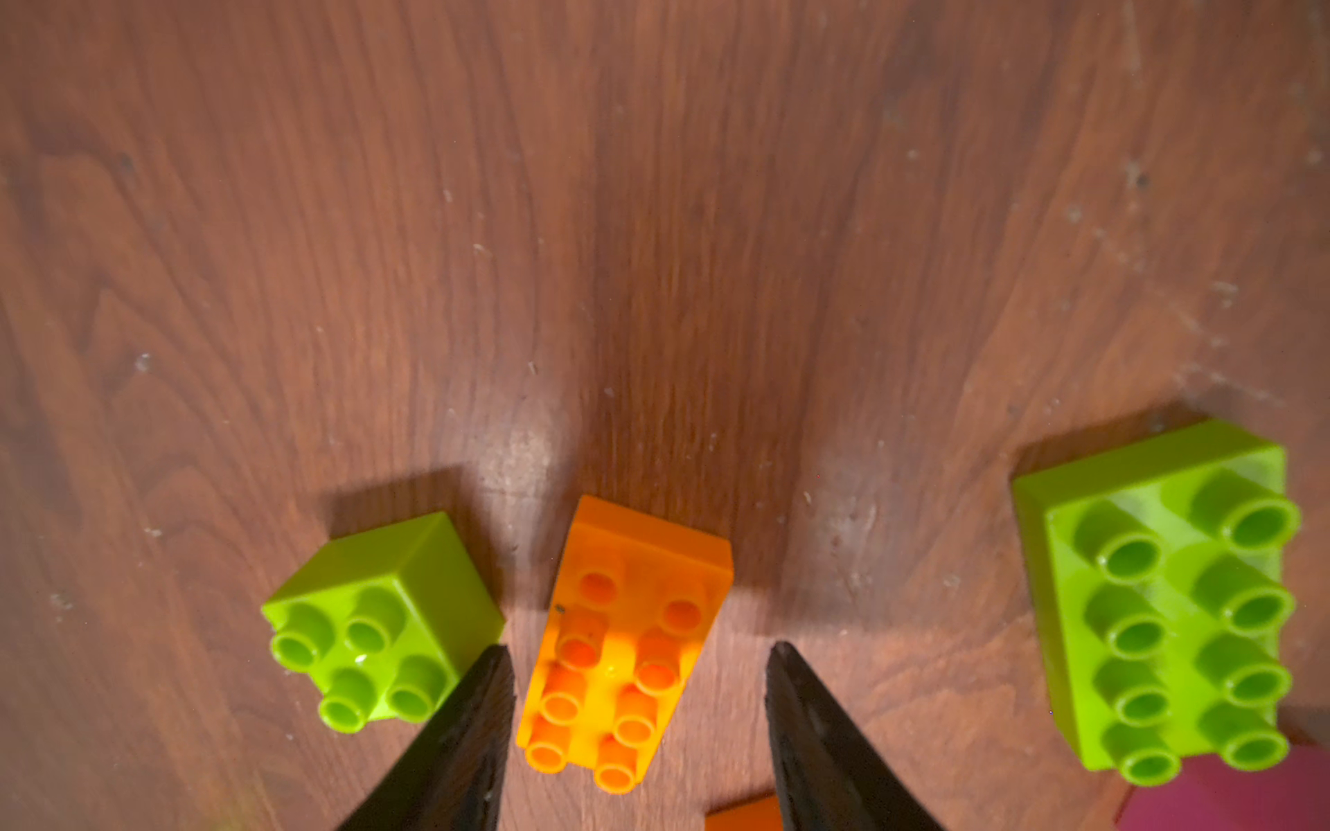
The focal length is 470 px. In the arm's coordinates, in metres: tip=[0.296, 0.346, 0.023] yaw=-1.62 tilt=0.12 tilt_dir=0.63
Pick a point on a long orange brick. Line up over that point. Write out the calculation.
Long orange brick: pixel (625, 647)
Spot straight below the gripper: (647, 674)
Error right in the image ~ -0.004 m
Error up in the image ~ 0.008 m
Image right, in the arm's axes = (cos(yaw), sin(yaw)) = (cos(-1.62), sin(-1.62)) = (-0.049, -0.999)
Image up, in the arm's axes = (-sin(yaw), cos(yaw)) = (0.999, -0.049)
Move = error right * image right + error up * image up = -0.004 * (-0.049, -0.999) + 0.008 * (0.999, -0.049) = (0.008, 0.004) m
Goal = tip + move = (0.296, 0.346) + (0.008, 0.004) = (0.304, 0.350) m
Distance to move = sqrt(0.008**2 + 0.004**2) = 0.009 m
Already lined up (within 0.02 m)? 0.009 < 0.02, so yes
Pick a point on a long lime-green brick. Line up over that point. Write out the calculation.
Long lime-green brick: pixel (1166, 596)
Spot straight below the gripper: (647, 674)
Error right in the image ~ 0.087 m
Error up in the image ~ 0.027 m
Image right, in the arm's axes = (cos(yaw), sin(yaw)) = (cos(-1.62), sin(-1.62)) = (-0.049, -0.999)
Image up, in the arm's axes = (-sin(yaw), cos(yaw)) = (0.999, -0.049)
Move = error right * image right + error up * image up = 0.087 * (-0.049, -0.999) + 0.027 * (0.999, -0.049) = (0.023, -0.088) m
Goal = tip + move = (0.296, 0.346) + (0.023, -0.088) = (0.319, 0.258) m
Distance to move = sqrt(0.023**2 + (-0.088)**2) = 0.091 m
Already lined up (within 0.02 m)? 0.091 >= 0.02, so no
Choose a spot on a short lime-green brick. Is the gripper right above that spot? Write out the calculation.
Short lime-green brick: pixel (382, 623)
Spot straight below the gripper: (647, 674)
Error right in the image ~ -0.047 m
Error up in the image ~ 0.019 m
Image right, in the arm's axes = (cos(yaw), sin(yaw)) = (cos(-1.62), sin(-1.62)) = (-0.049, -0.999)
Image up, in the arm's axes = (-sin(yaw), cos(yaw)) = (0.999, -0.049)
Move = error right * image right + error up * image up = -0.047 * (-0.049, -0.999) + 0.019 * (0.999, -0.049) = (0.021, 0.046) m
Goal = tip + move = (0.296, 0.346) + (0.021, 0.046) = (0.317, 0.392) m
Distance to move = sqrt(0.021**2 + 0.046**2) = 0.051 m
Lined up (within 0.02 m)? 0.051 >= 0.02, so no
